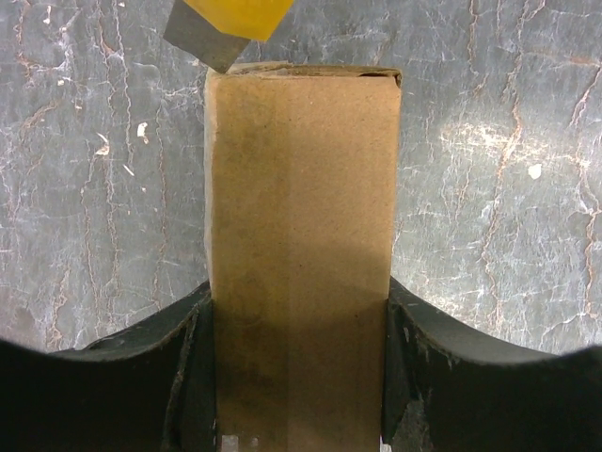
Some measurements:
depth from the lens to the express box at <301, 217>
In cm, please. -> about 10.0cm
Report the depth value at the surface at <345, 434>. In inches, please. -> about 4.4in
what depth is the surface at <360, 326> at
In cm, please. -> about 10.5cm
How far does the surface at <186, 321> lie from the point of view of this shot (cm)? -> about 8.9cm
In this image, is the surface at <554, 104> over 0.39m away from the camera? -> no
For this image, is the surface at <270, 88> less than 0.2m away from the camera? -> yes
